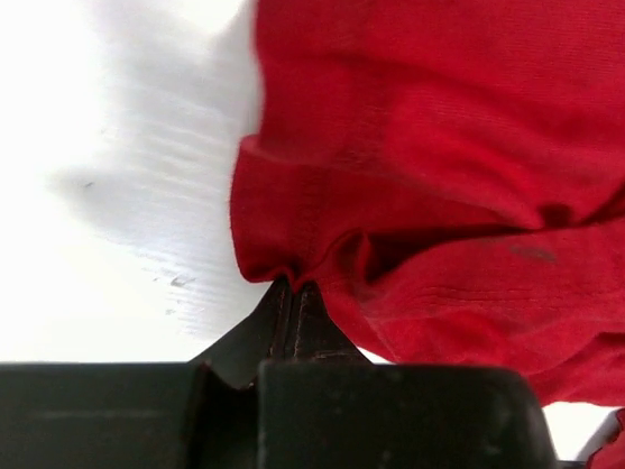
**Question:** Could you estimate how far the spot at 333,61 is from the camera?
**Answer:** 9.7cm.

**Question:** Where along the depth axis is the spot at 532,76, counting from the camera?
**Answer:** 10.6cm.

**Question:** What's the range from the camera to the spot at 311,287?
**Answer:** 13.2cm.

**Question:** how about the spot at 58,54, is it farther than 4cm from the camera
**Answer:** Yes.

